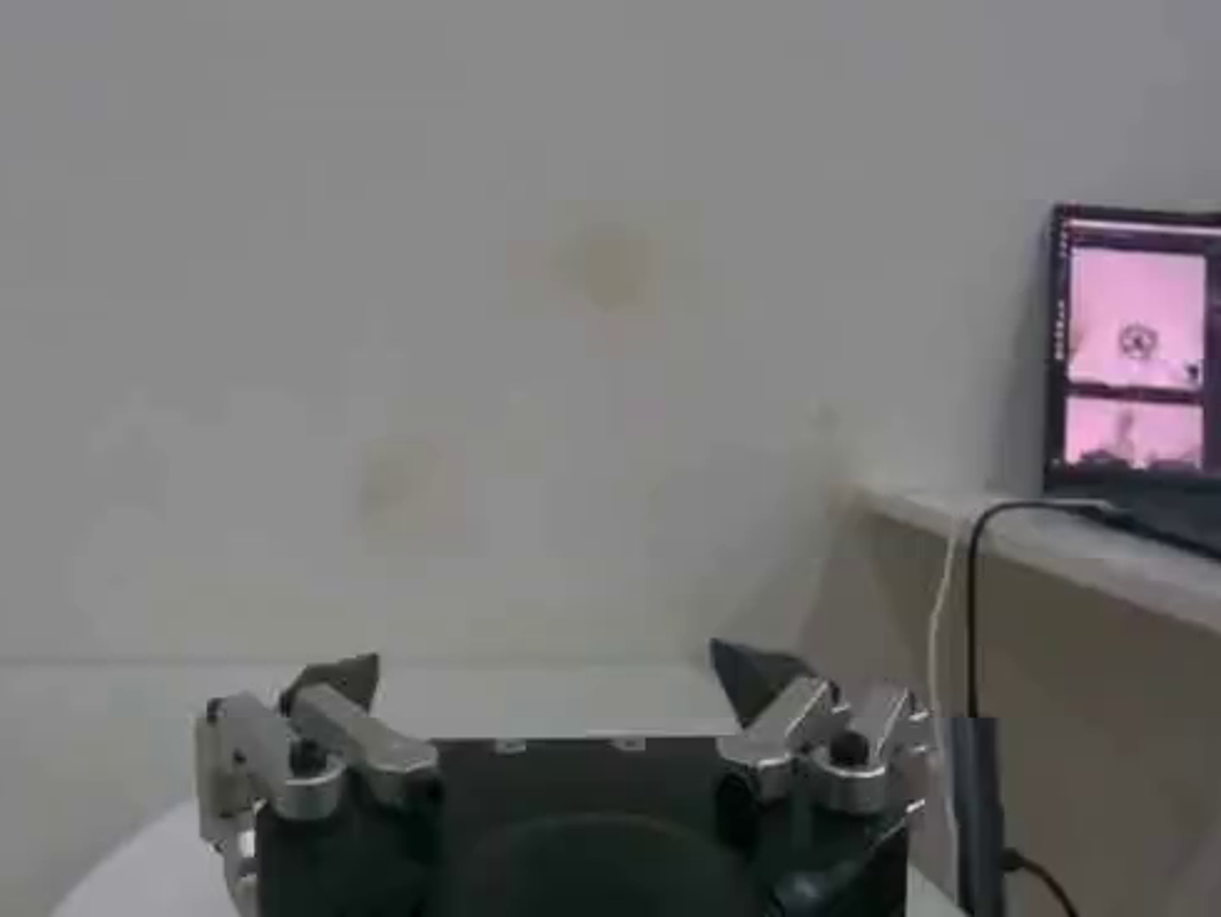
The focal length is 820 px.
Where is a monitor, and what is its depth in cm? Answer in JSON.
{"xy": [1177, 352], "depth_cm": 66.4}
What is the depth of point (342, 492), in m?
0.614
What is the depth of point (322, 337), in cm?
59.5
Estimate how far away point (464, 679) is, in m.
0.614
